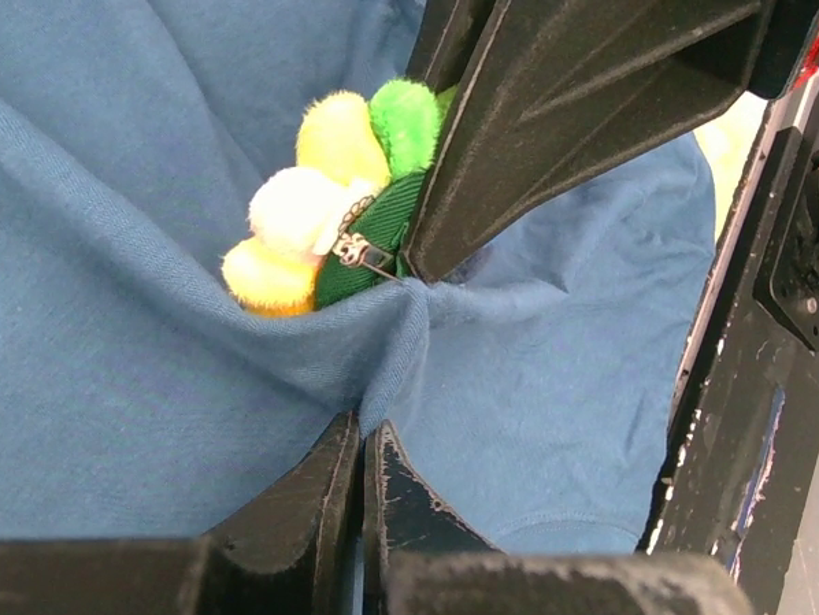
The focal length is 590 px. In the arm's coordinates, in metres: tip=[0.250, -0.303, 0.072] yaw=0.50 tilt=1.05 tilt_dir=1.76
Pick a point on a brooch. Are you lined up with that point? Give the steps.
Brooch: pixel (334, 206)
Spot straight below the gripper: (293, 424)
Gap right in the image ≈ -0.027 m (as if seen from straight overhead; perspective puts the point's pixel right of the landing spot)
Gap up in the image ≈ 0.040 m
Image right, in the arm's axes = (cos(yaw), sin(yaw)) = (cos(0.50), sin(0.50)) = (0.878, 0.479)
Image up, in the arm's axes = (-sin(yaw), cos(yaw)) = (-0.479, 0.878)
Move = gap right × image right + gap up × image up = -0.027 × (0.878, 0.479) + 0.040 × (-0.479, 0.878) = (-0.043, 0.022) m
Goal = tip + move = (0.250, -0.303) + (-0.043, 0.022) = (0.207, -0.281) m
Distance to move = √((-0.043)² + 0.022²) = 0.048 m
Lined up (within 0.02 m)? 0.048 ≥ 0.02, so no
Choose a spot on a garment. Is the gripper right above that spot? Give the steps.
Garment: pixel (14, 274)
Spot straight below the gripper: (293, 424)
Gap right in the image ≈ -0.082 m
Gap up in the image ≈ 0.040 m
Image right, in the arm's axes = (cos(yaw), sin(yaw)) = (cos(0.50), sin(0.50)) = (0.878, 0.479)
Image up, in the arm's axes = (-sin(yaw), cos(yaw)) = (-0.479, 0.878)
Move = gap right × image right + gap up × image up = -0.082 × (0.878, 0.479) + 0.040 × (-0.479, 0.878) = (-0.091, -0.004) m
Goal = tip + move = (0.250, -0.303) + (-0.091, -0.004) = (0.159, -0.307) m
Distance to move = √((-0.091)² + (-0.004)²) = 0.091 m
Lined up (within 0.02 m)? 0.091 ≥ 0.02, so no
